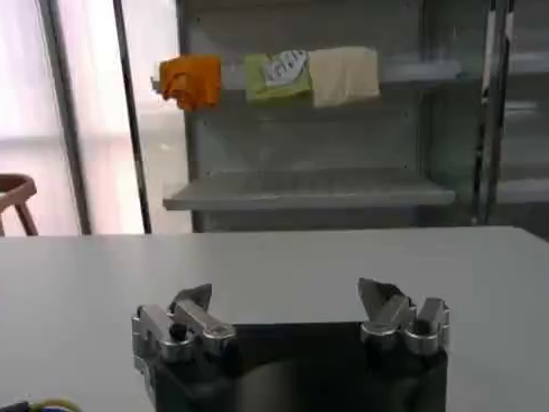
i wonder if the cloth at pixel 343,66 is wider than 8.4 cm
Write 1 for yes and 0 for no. 1
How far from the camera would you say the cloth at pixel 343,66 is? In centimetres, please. 105.7
